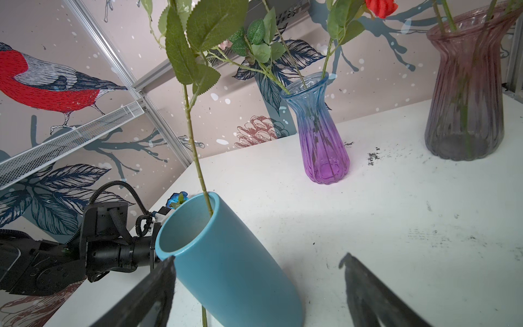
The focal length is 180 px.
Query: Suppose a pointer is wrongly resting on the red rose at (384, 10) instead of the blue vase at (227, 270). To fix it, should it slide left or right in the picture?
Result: left
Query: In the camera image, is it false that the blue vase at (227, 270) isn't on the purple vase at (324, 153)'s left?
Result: yes
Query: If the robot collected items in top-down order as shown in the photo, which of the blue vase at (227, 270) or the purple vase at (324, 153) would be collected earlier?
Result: the purple vase
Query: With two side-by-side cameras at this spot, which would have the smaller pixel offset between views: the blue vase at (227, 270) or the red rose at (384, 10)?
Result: the red rose
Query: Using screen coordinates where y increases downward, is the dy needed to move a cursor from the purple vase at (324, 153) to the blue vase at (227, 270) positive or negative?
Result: positive
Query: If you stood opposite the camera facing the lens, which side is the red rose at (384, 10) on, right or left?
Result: left
